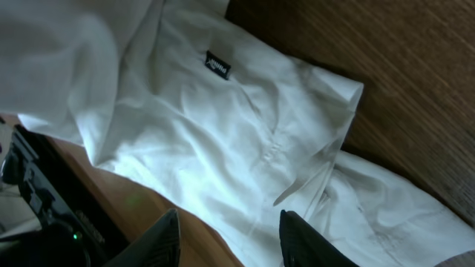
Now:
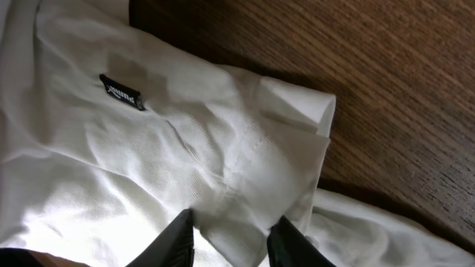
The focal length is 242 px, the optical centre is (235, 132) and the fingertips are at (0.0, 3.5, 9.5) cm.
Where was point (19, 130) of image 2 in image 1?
[136, 83]
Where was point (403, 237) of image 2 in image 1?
[397, 189]
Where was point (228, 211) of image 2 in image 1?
[272, 160]
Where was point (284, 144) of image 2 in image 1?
[322, 114]
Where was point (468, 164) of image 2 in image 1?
[449, 142]
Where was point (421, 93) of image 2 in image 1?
[422, 89]
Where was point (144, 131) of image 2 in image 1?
[223, 94]
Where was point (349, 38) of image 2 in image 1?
[378, 47]
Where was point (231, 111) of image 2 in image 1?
[290, 87]
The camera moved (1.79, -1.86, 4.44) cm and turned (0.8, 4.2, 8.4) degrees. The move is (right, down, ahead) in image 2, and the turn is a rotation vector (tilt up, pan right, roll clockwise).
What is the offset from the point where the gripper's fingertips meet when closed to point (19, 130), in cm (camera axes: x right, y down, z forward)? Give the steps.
Match in image 1: (136, 83)
Lens distortion: small
With the camera's turn undone = (136, 83) rotated by (-0.8, -4.2, -8.4) degrees = (109, 102)
Shift in x = 109 - 19 = 90 px
Pixels from centre = 109 - 235 = -126 px
Depth = (focal length × move right - pixels from centre × move ahead) / shift = (242 × 1.79 - (-126) × 4.44) / 90 = (433.18 - (-559.44)) / 90 = 992.62 / 90 = 11.0 cm
Right of the camera ≈ -10.0 cm
Down from the camera ≈ -0.1 cm
From the fingertips = (right, down, depth) - fingertips = (-10.0, -0.1, 11.0) - (0.0, 3.5, 9.5) = (-10.0, -3.6, 1.5) cm
Between the fingers? no
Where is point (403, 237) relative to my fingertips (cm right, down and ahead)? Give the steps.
Match in image 1: (397, 189)
Lens distortion: small
With the camera's turn undone = (397, 189) rotated by (-0.8, -4.2, -8.4) degrees = (379, 168)
Shift in y = 168 - 237 = -69 px
Pixels from centre = 168 - 132 = 36 px
Depth = (focal length × move down - pixels from centre × move ahead) / shift = (242 × (-1.86) - 36 × 4.44) / (-69) = (-450.12 - 159.84) / (-69) = -609.96 / (-69) = 8.8 cm
Right of the camera = (x - centre x) × depth / focal length = (403 - 235) × 8.8 / 242 = 6.1 cm
Down from the camera = (y - centre y) × depth / focal length = (237 - 132) × 8.8 / 242 = 3.8 cm
From the fingertips = (right, down, depth) - fingertips = (6.1, 3.8, 8.8) - (0.0, 3.5, 9.5) = (6.1, 0.3, -0.7) cm
Between the fingers? no
